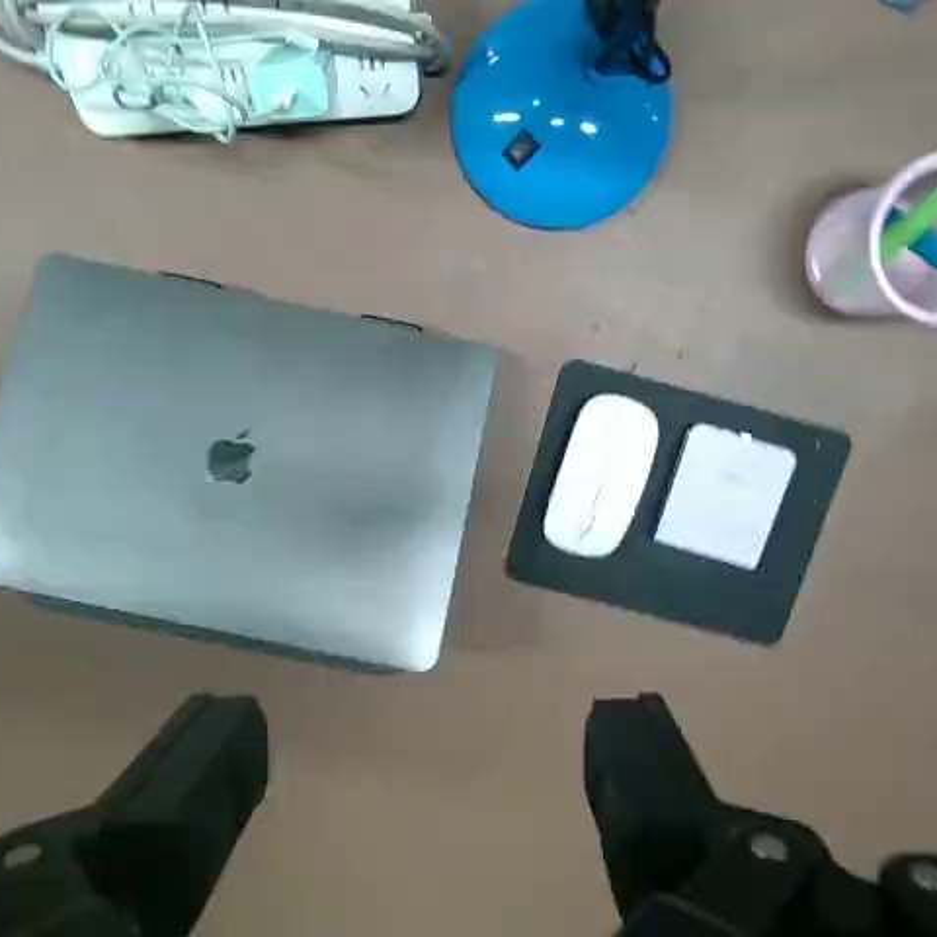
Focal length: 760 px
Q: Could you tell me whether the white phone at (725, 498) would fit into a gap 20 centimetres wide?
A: yes
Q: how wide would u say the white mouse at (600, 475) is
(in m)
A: 0.058 metres
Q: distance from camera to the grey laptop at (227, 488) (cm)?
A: 46.8 centimetres
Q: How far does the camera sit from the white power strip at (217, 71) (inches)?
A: 16.1 inches
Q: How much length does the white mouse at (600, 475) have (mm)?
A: 111 millimetres
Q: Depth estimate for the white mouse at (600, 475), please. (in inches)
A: 19.7 inches
